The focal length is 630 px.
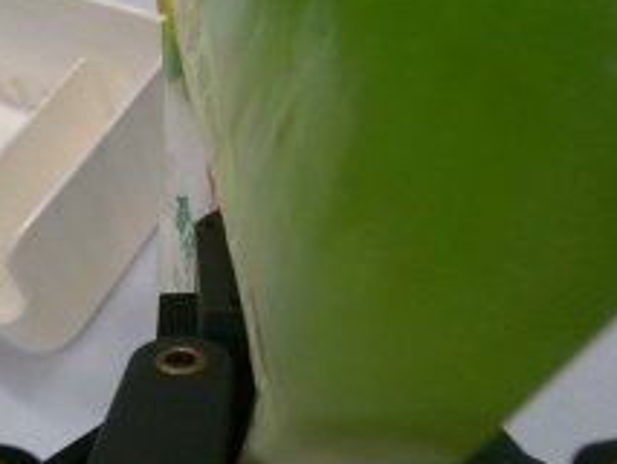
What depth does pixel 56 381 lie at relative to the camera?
27.1cm

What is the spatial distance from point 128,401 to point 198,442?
10mm

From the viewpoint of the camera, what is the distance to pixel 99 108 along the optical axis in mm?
310

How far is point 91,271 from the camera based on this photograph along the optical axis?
0.264 metres

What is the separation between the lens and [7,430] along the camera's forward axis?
0.260 metres

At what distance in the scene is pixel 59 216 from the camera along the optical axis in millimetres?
224

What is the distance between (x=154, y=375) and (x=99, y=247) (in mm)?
203

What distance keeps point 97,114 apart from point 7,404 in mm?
148

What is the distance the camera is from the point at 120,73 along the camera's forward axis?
0.987ft

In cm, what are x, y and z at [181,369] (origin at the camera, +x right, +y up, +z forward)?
(-1.5, -1.6, 7.4)

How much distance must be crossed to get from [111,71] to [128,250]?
0.091 metres

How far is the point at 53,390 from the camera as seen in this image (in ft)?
0.882

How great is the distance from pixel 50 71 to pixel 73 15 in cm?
5.1

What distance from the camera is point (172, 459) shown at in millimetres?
60

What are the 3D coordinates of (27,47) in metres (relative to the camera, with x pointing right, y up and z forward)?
(-0.152, 0.100, 0.324)

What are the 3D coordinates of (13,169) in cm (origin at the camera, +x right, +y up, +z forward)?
(-13.6, 2.9, 27.4)

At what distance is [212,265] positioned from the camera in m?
0.100
